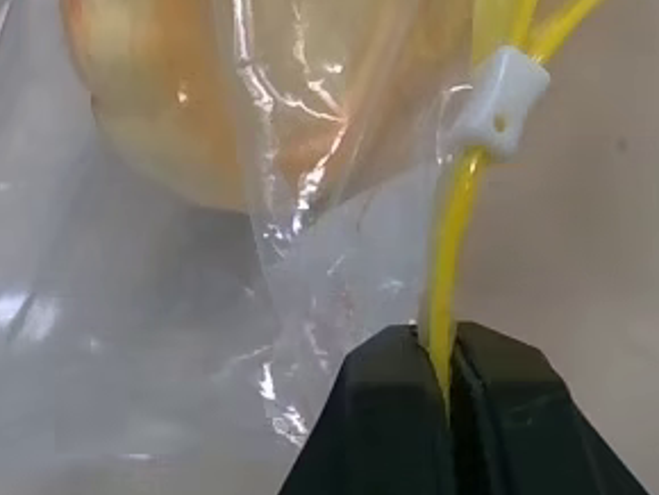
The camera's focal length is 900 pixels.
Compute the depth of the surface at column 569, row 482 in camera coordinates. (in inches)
Around 2.7 in.
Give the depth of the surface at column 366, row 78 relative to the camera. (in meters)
Around 0.133 m.
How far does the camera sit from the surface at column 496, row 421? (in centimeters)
Around 7.5 cm.
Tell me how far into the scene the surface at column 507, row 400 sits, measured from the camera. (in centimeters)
Around 7.7 cm.
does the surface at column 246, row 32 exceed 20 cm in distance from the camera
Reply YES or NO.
NO.
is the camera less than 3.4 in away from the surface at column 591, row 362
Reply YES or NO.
NO.
